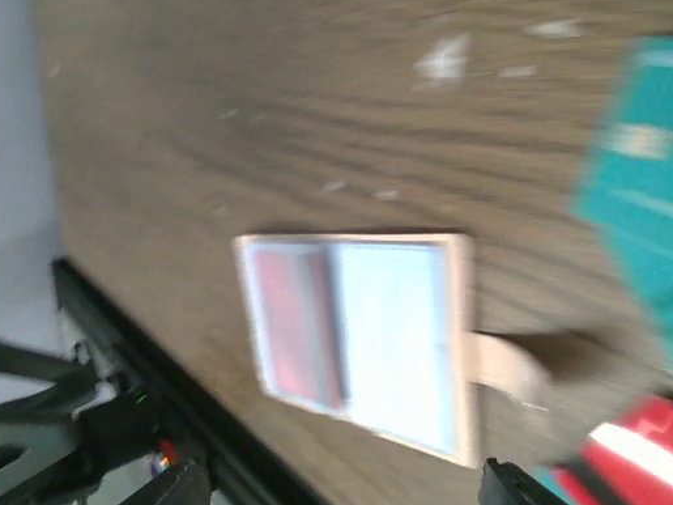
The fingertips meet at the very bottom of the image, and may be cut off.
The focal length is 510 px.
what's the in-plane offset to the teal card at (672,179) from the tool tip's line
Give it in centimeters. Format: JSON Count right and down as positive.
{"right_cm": 9, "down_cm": -4}
